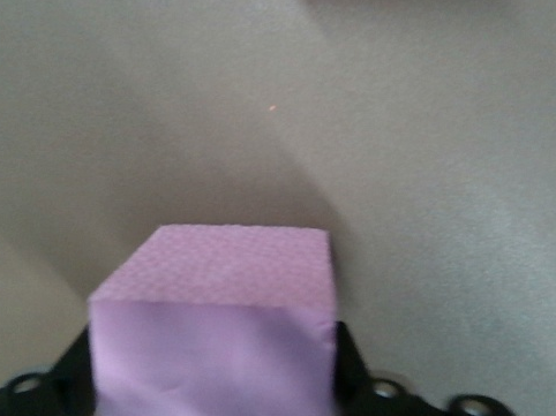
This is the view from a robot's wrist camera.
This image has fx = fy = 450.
### I want to know how far the pink block at [216, 346] is from the camera.
[A] 10 centimeters
[B] 20 centimeters
[C] 5 centimeters
[D] 39 centimeters
[A] 10 centimeters

### Report the pink block at [216, 346]'s offset above or below the gripper's aim line in the end effector's frame.
[A] 3 centimeters down
[B] 3 centimeters up
[B] 3 centimeters up

